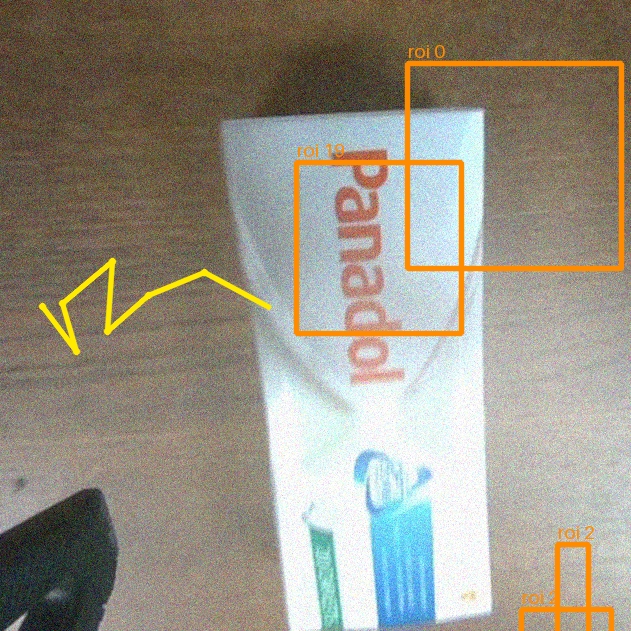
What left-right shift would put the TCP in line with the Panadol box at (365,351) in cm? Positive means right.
-0.5
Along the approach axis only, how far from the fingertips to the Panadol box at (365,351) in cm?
3.3
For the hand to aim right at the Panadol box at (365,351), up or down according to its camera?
up
